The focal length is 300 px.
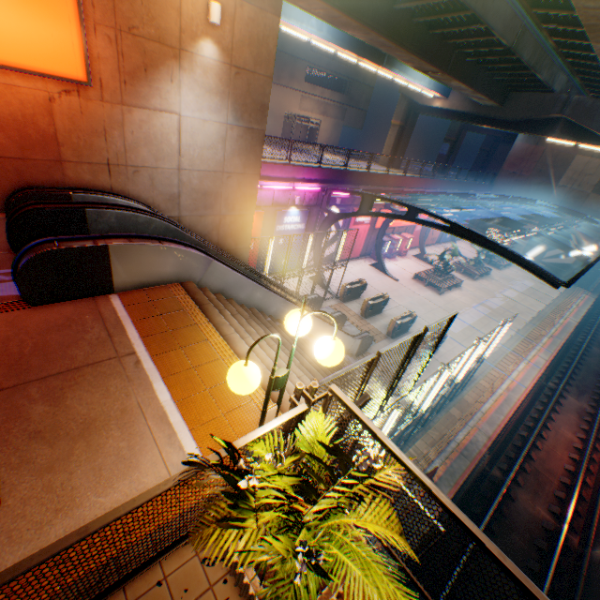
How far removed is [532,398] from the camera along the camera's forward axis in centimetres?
1784

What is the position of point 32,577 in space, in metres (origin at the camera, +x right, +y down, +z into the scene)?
(-2.21, 2.28, 2.47)

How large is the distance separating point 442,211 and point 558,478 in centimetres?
1356

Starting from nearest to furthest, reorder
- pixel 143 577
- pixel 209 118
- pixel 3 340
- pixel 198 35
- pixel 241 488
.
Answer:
pixel 241 488
pixel 143 577
pixel 3 340
pixel 198 35
pixel 209 118

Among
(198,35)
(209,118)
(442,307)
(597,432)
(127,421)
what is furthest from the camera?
(442,307)

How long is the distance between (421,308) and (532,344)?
7603 mm

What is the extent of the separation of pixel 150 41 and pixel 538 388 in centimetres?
2495

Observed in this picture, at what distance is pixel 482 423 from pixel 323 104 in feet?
138

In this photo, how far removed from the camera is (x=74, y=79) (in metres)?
6.87

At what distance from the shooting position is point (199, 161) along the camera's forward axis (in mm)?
9727

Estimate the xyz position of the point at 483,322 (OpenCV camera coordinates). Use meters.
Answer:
(13.21, 1.59, 21.62)

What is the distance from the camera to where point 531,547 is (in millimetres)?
10672

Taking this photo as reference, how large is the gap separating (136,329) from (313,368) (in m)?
3.75

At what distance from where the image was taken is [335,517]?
2.66 meters

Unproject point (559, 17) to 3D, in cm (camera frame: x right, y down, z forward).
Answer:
(1127, -1229, 1305)

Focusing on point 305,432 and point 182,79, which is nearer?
point 305,432

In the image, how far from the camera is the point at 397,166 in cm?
3812

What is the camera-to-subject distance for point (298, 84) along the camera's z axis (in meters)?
36.4

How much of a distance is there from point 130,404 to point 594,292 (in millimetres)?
45539

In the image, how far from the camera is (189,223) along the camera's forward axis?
34.9ft

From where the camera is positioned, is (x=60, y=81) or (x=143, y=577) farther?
(x=60, y=81)

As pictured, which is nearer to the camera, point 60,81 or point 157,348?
point 157,348

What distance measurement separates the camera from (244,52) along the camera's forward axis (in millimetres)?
8898
